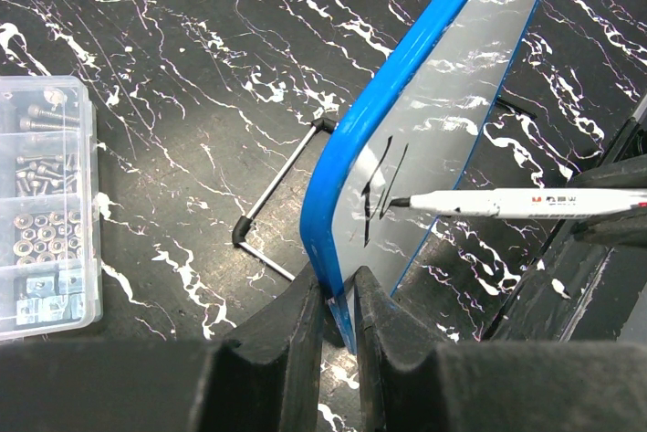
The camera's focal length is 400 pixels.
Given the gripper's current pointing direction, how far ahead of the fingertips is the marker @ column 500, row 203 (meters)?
0.007 m
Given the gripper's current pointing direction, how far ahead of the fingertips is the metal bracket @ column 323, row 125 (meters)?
0.252 m
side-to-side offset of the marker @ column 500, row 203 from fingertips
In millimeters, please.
54 mm right
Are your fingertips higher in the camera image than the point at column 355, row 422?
yes
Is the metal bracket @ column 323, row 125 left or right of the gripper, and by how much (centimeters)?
1.9 cm left
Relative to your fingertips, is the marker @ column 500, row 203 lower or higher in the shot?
higher
